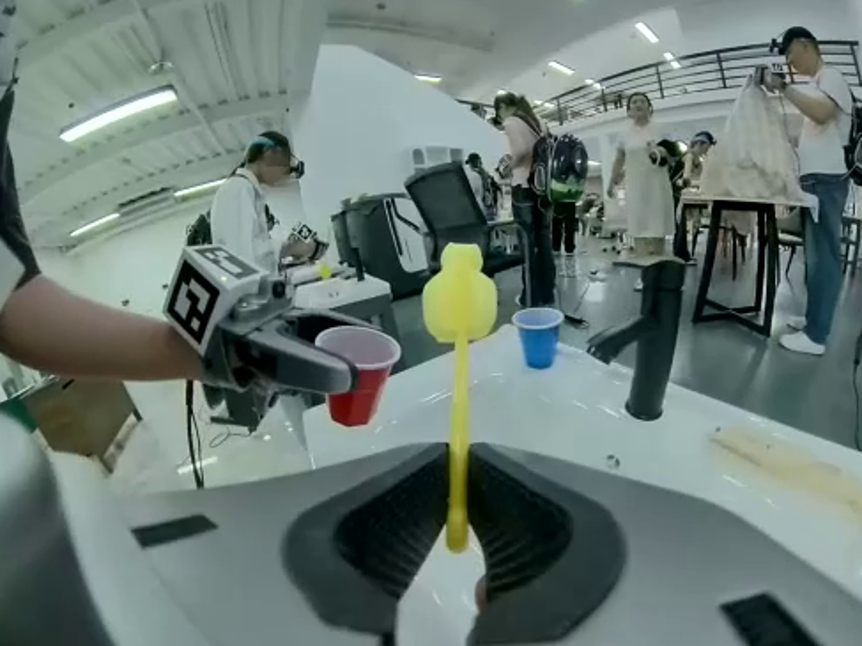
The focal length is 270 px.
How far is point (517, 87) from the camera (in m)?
4.235
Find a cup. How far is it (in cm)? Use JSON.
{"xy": [361, 399], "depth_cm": 21.9}
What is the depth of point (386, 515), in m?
0.063
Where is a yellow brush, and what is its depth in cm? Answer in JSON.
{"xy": [457, 383], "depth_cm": 12.4}
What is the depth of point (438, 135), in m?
3.832
